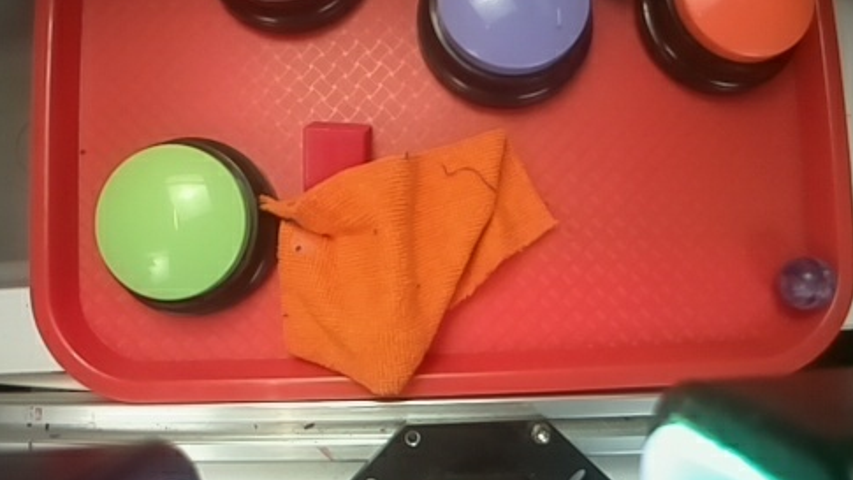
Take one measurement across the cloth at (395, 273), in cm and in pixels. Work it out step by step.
Actual size: about 14.6 cm
Edges: (282, 314), (554, 218)
Size in the image = sqrt((554 - 282)^2 + (314 - 218)^2) = 288 px
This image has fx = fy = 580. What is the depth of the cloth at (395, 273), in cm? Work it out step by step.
Depth = focal length * actual size / size in the image = 580 * 14.6 / 288 = 29.4 cm
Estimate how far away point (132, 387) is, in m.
0.288
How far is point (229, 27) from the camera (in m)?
0.306
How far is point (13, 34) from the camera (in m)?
0.320
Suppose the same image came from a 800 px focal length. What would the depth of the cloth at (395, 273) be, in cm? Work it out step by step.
Depth = focal length * actual size / size in the image = 800 * 14.6 / 288 = 40.6 cm
